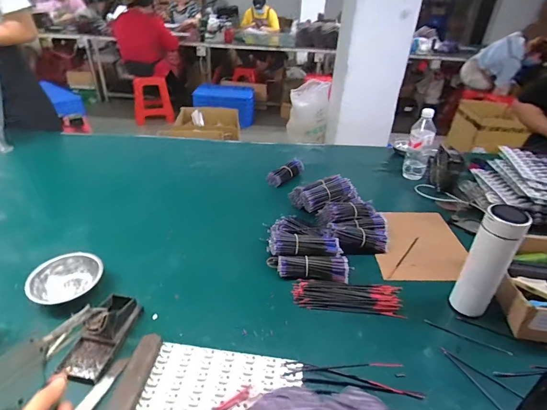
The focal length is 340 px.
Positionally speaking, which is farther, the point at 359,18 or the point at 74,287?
the point at 359,18

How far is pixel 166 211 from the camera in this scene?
4.229ft

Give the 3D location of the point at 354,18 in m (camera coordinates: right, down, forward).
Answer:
(0.433, -0.995, 1.830)

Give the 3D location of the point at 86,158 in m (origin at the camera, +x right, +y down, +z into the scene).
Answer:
(-0.698, -0.172, 1.281)

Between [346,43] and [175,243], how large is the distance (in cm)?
154.9

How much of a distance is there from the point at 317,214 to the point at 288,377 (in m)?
0.437

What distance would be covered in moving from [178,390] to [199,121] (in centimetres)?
181.3

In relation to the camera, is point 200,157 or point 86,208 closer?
point 200,157

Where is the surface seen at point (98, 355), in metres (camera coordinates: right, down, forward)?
(-0.283, 0.243, 0.556)

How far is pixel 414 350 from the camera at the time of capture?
0.598m

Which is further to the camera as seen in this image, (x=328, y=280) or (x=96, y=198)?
(x=96, y=198)

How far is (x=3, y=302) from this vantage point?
0.639m

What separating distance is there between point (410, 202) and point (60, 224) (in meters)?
1.267

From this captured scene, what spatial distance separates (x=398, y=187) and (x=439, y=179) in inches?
4.74

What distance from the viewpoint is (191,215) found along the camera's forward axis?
1268 mm

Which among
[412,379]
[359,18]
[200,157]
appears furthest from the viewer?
[359,18]

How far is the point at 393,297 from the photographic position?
68.7cm

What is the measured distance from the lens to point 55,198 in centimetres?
129.1

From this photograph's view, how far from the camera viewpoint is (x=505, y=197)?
2.978 ft

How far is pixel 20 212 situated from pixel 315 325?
119.0 centimetres

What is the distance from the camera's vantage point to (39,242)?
4.225 ft

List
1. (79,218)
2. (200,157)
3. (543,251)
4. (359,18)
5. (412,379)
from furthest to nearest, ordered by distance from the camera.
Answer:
(359,18) > (79,218) > (200,157) > (543,251) > (412,379)

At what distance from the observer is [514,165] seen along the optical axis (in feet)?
3.085
